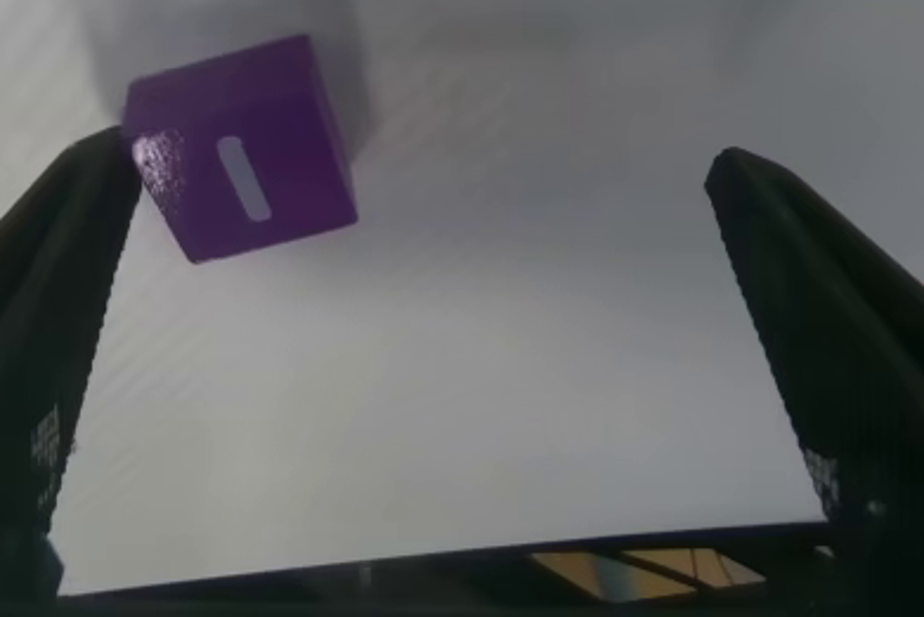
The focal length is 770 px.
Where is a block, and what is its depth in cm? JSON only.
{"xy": [237, 145], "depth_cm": 11.4}
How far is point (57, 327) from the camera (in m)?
0.097
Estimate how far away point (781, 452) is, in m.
0.232
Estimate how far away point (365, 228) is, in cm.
14.9
